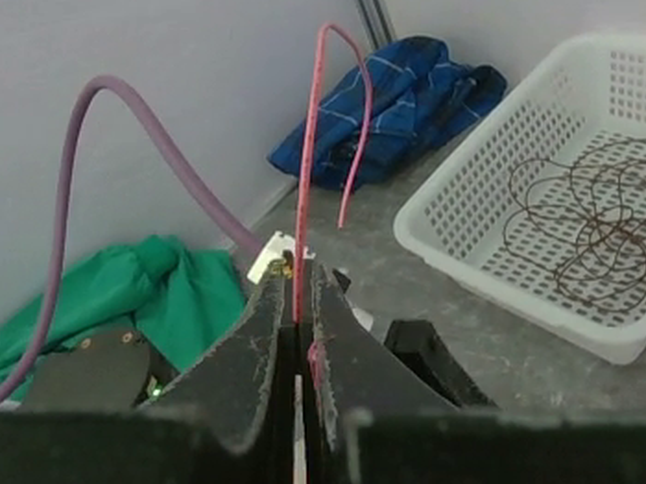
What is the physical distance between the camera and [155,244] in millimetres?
855

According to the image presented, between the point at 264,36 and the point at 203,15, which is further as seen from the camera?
the point at 264,36

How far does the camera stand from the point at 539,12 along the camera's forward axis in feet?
2.706

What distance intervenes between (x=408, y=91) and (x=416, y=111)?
3.2 centimetres

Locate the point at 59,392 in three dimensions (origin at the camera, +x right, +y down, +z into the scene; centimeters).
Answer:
(-10.9, 6.2, 30.3)

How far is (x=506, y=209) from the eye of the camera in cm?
78.3

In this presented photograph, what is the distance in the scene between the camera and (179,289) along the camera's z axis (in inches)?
32.12

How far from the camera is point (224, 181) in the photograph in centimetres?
96.8

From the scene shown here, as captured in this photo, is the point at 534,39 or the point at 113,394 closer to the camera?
the point at 113,394

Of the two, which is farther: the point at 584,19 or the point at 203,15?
the point at 203,15

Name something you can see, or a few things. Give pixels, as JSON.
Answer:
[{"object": "pink-red cable", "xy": [311, 137]}]

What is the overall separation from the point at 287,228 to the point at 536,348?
14.44 inches

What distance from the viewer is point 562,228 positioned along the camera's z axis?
29.72 inches

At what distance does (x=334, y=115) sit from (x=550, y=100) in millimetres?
264

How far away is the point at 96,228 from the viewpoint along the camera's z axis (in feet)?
2.855

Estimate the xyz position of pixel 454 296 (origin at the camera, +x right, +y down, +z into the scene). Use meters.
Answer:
(0.136, 0.055, 0.756)

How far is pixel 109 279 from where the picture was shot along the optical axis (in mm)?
819

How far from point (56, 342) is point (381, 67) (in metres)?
0.522
